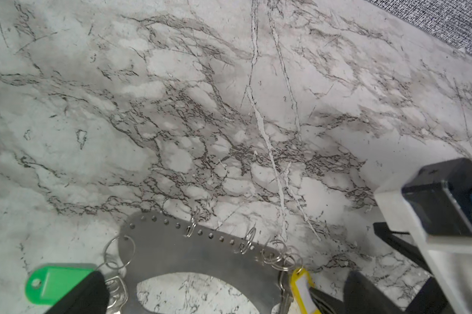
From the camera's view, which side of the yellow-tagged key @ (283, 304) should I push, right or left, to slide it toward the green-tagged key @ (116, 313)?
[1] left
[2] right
2
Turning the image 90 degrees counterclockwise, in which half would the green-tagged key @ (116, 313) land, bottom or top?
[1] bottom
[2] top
1
